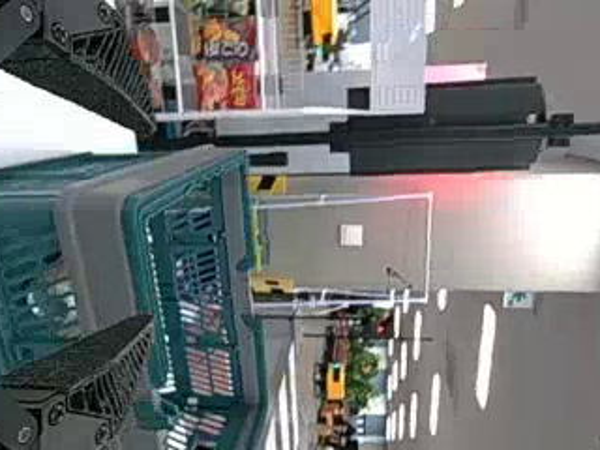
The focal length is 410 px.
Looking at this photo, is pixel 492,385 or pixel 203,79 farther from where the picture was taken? Pixel 492,385.
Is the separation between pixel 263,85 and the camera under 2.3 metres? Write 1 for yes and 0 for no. 1
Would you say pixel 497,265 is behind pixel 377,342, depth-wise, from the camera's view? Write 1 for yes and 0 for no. 0
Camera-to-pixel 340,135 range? Roughly 1.46 metres.
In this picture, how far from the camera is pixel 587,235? Roughly 2.18 metres.
